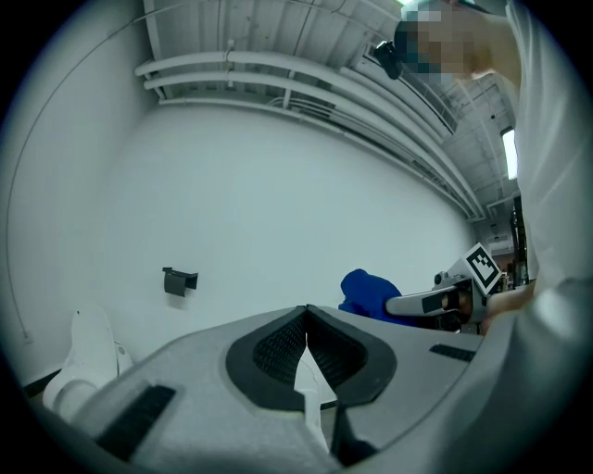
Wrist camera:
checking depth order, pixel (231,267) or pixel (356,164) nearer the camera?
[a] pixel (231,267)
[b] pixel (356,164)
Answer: [a] pixel (231,267)
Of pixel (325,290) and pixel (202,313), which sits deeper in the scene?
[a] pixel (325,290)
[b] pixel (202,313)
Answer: [a] pixel (325,290)
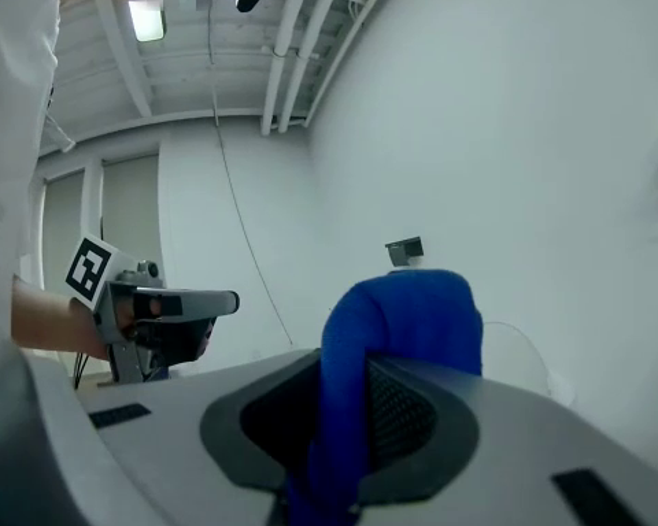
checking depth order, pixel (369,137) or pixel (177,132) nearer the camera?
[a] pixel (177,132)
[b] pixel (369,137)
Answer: [b] pixel (369,137)
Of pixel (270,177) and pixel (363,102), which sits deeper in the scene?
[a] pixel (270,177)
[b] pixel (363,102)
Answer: [a] pixel (270,177)
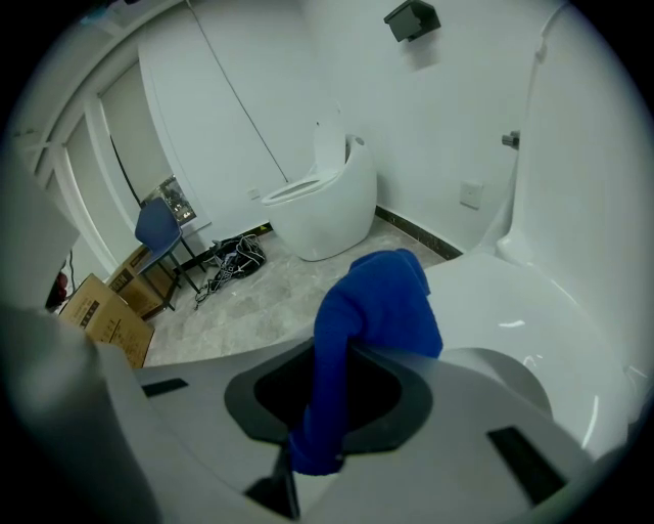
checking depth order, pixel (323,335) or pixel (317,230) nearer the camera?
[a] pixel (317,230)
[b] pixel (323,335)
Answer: [b] pixel (323,335)
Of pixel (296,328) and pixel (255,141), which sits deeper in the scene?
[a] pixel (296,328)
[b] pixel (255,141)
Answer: [b] pixel (255,141)
